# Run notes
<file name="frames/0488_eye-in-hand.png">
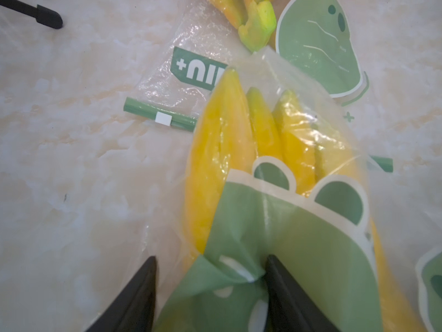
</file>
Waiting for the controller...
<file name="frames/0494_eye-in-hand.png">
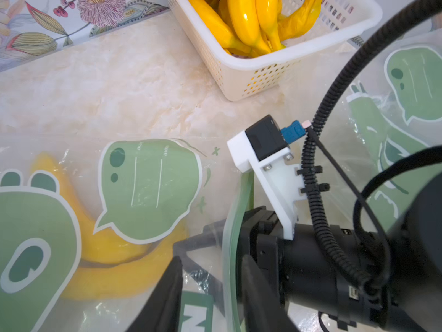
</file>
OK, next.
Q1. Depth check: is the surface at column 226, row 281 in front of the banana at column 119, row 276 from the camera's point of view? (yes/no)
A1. Yes.

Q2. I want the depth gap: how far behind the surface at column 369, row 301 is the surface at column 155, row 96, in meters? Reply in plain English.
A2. I'd say 0.194 meters.

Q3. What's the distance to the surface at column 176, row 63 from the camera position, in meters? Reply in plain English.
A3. 0.339 meters from the camera.

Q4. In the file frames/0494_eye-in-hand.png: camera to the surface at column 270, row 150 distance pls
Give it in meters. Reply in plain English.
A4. The surface at column 270, row 150 sits about 0.147 meters away.

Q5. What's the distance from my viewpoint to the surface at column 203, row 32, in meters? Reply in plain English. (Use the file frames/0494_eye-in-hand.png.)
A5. The camera is 0.218 meters from the surface at column 203, row 32.

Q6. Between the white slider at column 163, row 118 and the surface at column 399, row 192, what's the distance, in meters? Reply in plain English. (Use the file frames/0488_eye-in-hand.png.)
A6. Somewhere around 0.233 meters.

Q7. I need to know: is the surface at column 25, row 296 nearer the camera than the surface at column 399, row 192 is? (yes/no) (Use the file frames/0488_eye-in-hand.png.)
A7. Yes.

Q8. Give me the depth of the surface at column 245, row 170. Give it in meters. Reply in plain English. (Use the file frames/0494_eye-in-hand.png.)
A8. The surface at column 245, row 170 sits about 0.157 meters away.

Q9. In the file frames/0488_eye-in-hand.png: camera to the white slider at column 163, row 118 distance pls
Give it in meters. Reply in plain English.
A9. The white slider at column 163, row 118 sits about 0.170 meters away.

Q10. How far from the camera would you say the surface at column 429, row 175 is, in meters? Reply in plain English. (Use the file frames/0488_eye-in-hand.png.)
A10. I'd say 0.194 meters.

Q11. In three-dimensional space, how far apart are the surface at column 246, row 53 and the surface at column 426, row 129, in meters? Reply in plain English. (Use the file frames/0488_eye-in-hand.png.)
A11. Around 0.212 meters, point to point.

